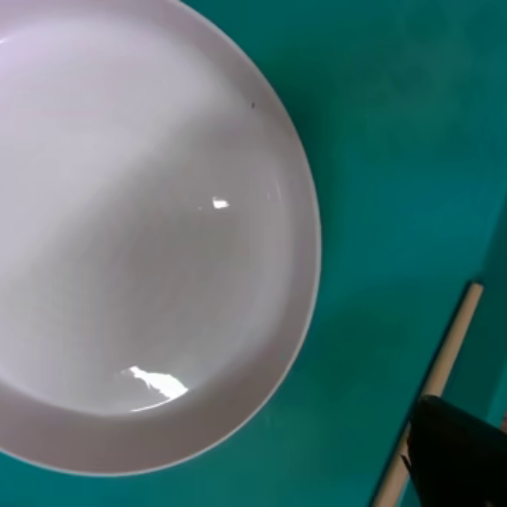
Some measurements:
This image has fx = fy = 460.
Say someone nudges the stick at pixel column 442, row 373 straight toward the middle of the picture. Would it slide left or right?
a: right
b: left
b
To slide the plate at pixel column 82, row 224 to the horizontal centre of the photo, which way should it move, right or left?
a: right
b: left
a
